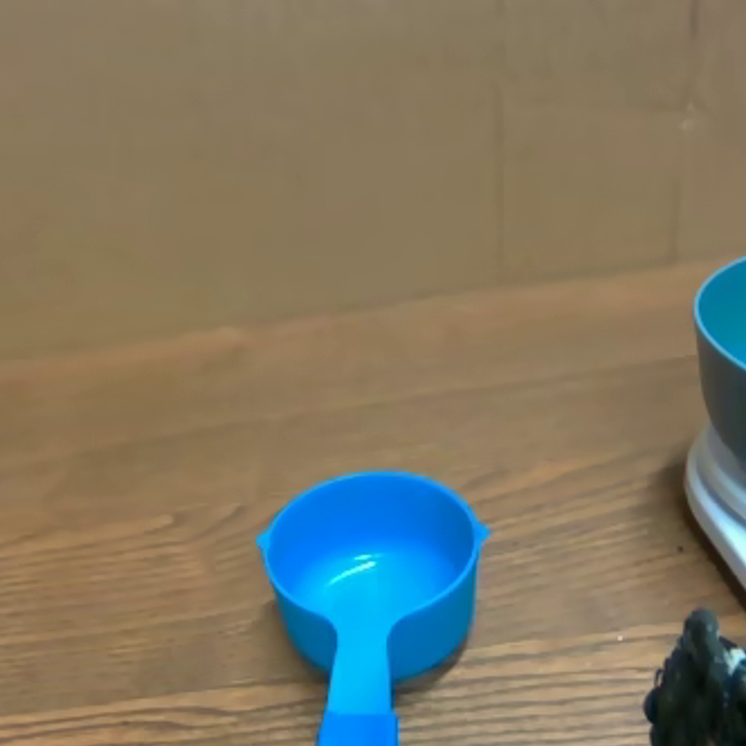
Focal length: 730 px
(1) distance from fingertips to the scoop seen at <371, 542> (centimetres)?
Solution: Roughly 24.1 cm
